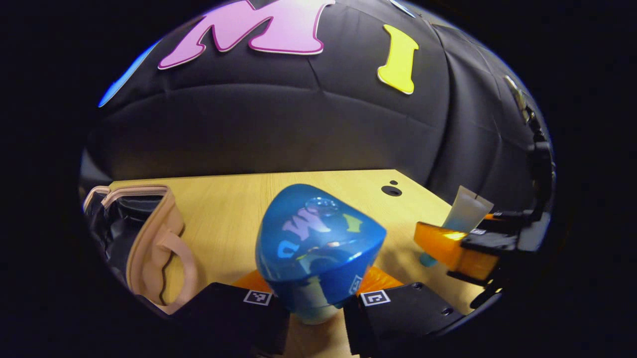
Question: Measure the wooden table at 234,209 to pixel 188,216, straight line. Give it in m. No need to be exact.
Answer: Somewhere around 0.10 meters.

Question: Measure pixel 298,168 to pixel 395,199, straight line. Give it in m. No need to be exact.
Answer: Somewhere around 0.26 meters.

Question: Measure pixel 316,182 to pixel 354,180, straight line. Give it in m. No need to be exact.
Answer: Somewhere around 0.10 meters.

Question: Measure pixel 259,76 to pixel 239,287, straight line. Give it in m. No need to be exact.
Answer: Somewhere around 0.35 meters.

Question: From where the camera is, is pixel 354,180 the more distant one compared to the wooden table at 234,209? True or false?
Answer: true

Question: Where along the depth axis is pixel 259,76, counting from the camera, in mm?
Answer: The depth is 223 millimeters.

